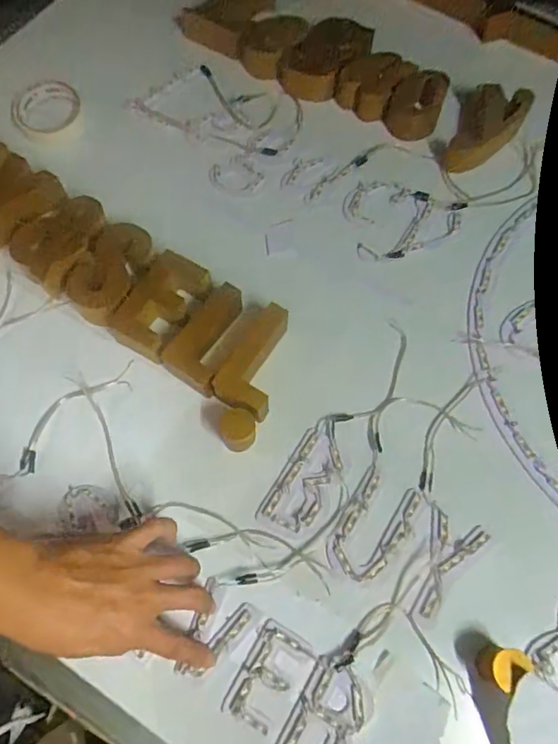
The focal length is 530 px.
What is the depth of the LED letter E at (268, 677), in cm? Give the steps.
Edges: (293, 632), (246, 724)
Actual size ≈ 8.8 cm
Apparent size = sqrt((293 - 246)^2 + (724 - 632)^2) = 103 px
Depth = focal length * actual size / apparent size = 530 * 8.8 / 103 = 45.3 cm
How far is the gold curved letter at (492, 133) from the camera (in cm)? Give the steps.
Edges: (493, 83), (461, 173)
Actual size ≈ 12.1 cm
Apparent size = sqrt((493 - 461)^2 + (173 - 83)^2) = 96 px
Depth = focal length * actual size / apparent size = 530 * 12.1 / 96 = 66.8 cm
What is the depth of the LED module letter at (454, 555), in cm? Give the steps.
Edges: (435, 506), (409, 617)
Actual size ≈ 10.5 cm
Apparent size = sqrt((435 - 409)^2 + (617 - 506)^2) = 114 px
Depth = focal length * actual size / apparent size = 530 * 10.5 / 114 = 48.8 cm
